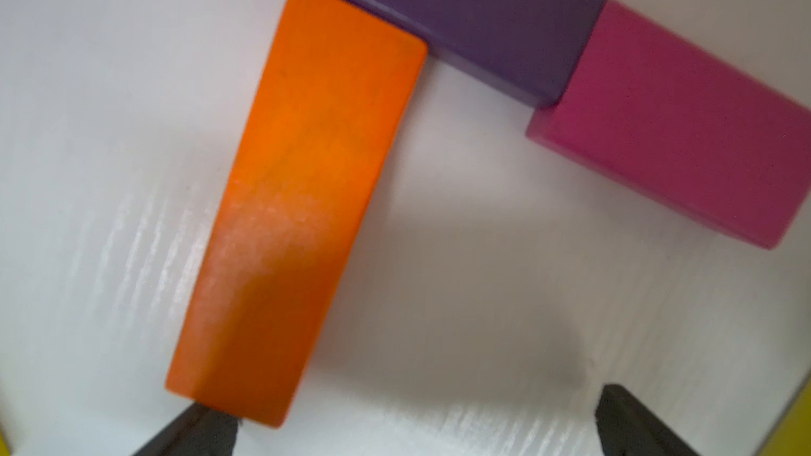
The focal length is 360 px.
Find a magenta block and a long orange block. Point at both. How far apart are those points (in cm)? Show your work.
Magenta block: pixel (678, 125), depth ≈ 7.8 cm
Long orange block: pixel (342, 66), depth ≈ 7.2 cm
Gap across the image ≈ 7.2 cm
Depth gap = 7.8 − 7.2 = 0.6 cm
Total distance = √(gap across the image² + depth gap²) = √(7.2² + 0.6²) = 7.2 cm
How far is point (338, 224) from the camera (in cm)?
7.9
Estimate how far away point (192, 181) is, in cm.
8.7
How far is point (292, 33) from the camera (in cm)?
7.0
